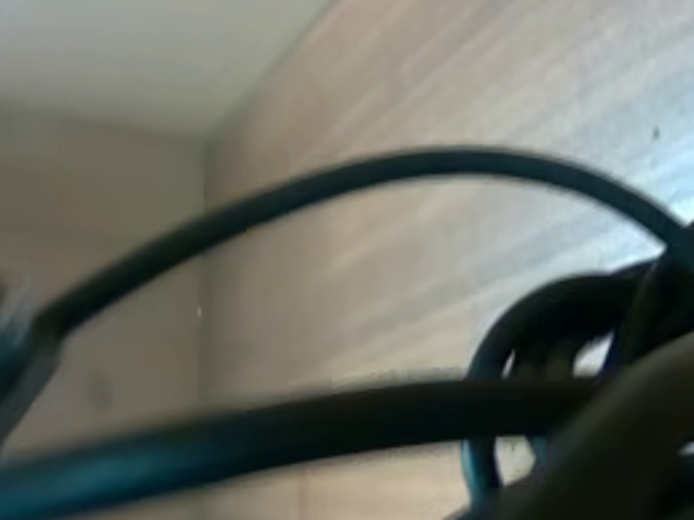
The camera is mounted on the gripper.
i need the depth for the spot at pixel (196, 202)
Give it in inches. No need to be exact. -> 38 inches
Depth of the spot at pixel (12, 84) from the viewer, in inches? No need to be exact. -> 33 inches
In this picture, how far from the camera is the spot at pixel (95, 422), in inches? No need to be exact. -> 34 inches
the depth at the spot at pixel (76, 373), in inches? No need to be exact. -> 34 inches
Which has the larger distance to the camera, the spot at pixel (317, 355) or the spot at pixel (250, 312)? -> the spot at pixel (250, 312)
